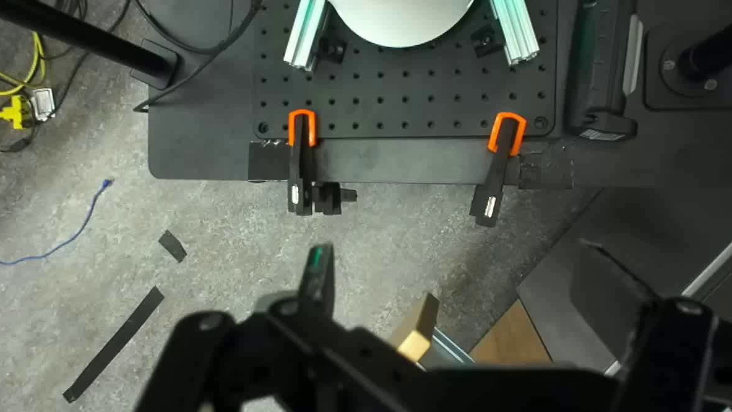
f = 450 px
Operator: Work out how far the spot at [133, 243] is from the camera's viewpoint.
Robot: About 140.3 centimetres
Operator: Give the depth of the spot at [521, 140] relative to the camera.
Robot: About 44.4 centimetres
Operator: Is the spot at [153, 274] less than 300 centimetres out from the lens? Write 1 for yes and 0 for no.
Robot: 1
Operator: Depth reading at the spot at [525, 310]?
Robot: About 99.3 centimetres
